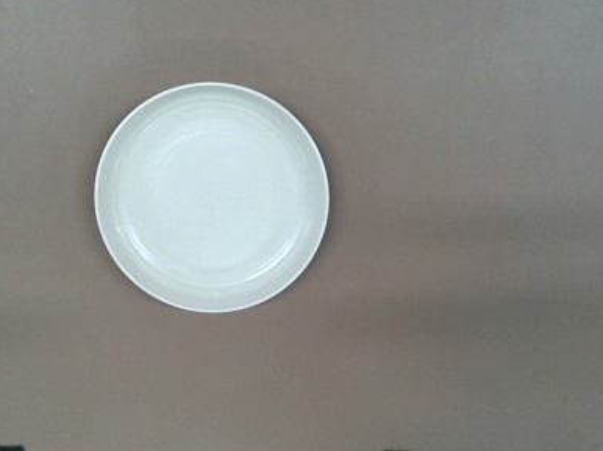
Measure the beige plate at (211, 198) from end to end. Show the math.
Actual size ≈ 20.0 cm
Endpoints: (94, 198), (330, 198)
Size in pixels = 330 - 94 = 236 px
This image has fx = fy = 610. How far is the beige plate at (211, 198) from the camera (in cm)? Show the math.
Depth = focal length × actual size / size in pixels = 610 × 20.0 / 236 = 51.7 cm
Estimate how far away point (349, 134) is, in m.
0.523
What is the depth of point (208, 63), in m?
0.508
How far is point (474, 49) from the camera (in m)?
0.505
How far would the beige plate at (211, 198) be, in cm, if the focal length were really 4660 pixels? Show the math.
Depth = focal length × actual size / size in pixels = 4660 × 20.0 / 236 = 394.9 cm
